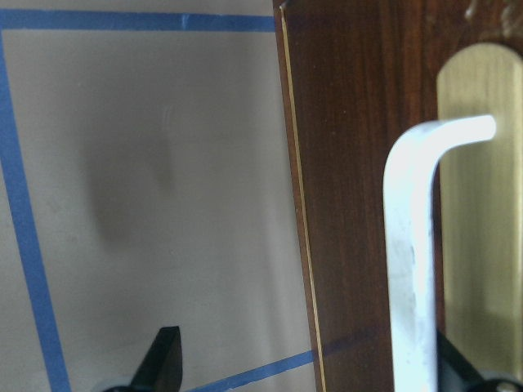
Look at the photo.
[request] Lateral offset direction of the thin white handle located at [411, 262] relative to the TCP: left or right?
[reply] right
[request] My camera shows the thin white handle located at [411, 262]; should I move up or down in this frame to point straight at it?
[reply] up
[request] State the lateral offset of the brass-coloured plate located at [483, 211] with respect to the gripper tips.
[reply] 2.3 inches to the right
[request] Vertically, in the tool's frame, how far is it from the tool tip's line to the brass-coloured plate located at [483, 211]?
[reply] 2.2 inches up
